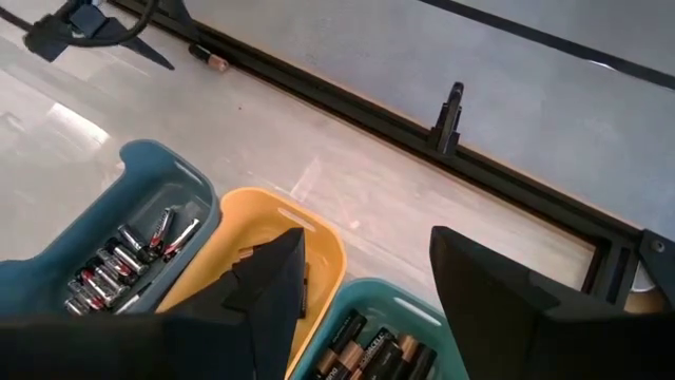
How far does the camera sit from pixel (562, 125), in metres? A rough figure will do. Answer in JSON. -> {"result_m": 0.90}
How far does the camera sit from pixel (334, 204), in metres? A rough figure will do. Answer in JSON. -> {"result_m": 0.30}
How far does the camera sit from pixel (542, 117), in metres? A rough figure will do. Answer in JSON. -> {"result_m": 0.91}
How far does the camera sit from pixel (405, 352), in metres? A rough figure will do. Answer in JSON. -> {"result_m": 0.24}
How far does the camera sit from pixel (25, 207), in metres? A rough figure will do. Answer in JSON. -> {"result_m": 0.32}
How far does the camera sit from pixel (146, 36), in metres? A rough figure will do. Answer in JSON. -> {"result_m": 0.40}
